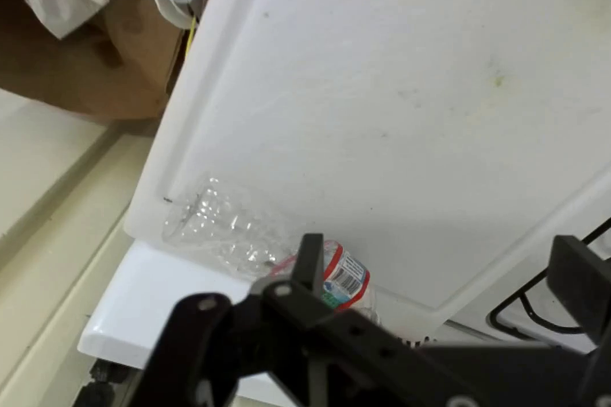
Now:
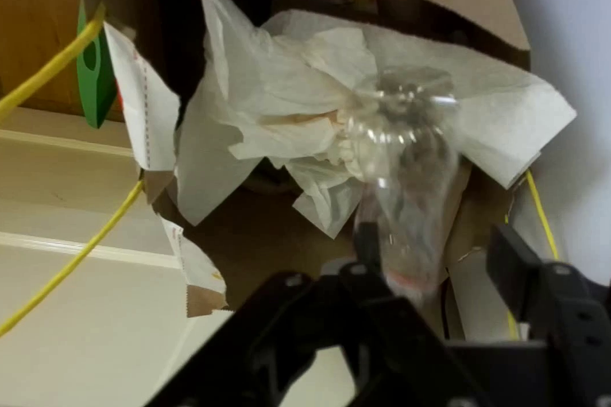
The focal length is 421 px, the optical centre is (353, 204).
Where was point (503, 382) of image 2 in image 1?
on the gripper
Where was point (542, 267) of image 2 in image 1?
on the gripper
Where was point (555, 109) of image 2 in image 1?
out of view
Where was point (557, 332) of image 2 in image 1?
on the gripper
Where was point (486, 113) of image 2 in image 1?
out of view
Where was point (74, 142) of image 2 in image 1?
out of view
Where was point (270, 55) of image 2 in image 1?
out of view
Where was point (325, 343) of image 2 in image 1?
on the gripper
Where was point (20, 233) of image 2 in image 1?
out of view
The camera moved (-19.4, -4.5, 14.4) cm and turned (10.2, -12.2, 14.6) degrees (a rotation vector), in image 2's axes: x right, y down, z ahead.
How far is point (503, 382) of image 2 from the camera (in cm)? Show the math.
In image 1: it moves with the camera, so can't triangulate
Depth ≈ 8.5 cm
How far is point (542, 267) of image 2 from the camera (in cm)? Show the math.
In image 1: it moves with the camera, so can't triangulate
Depth ≈ 12.8 cm
